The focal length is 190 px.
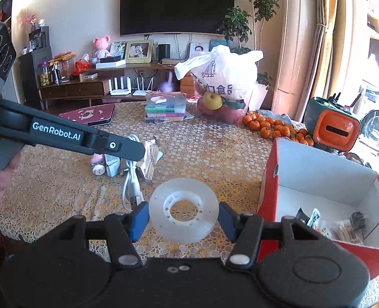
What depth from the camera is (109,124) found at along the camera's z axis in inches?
23.54

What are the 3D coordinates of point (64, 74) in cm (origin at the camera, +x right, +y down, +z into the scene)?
(-166.2, -109.9, 197.3)

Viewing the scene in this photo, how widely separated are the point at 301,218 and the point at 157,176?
29.6cm

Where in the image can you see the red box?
[270, 188]

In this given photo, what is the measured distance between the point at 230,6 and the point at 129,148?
75.84 inches

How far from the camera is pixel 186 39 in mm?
1743

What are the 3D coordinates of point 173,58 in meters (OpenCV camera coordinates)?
(-0.170, -1.043, 1.876)

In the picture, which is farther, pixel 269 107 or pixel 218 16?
pixel 269 107

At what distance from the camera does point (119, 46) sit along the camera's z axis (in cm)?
184.5

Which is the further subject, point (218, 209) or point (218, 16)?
point (218, 16)

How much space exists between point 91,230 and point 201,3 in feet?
6.675

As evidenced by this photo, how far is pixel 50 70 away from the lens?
1840 mm

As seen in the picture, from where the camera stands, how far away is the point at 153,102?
62.1 cm

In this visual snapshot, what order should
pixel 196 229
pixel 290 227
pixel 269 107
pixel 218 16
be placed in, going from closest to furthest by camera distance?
pixel 290 227
pixel 196 229
pixel 218 16
pixel 269 107

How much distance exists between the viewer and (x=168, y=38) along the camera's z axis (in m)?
1.755

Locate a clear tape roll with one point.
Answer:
[184,210]

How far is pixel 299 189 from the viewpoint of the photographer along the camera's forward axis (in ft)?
1.201

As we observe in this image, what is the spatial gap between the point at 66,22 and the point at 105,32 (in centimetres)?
72.0

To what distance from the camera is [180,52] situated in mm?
1843
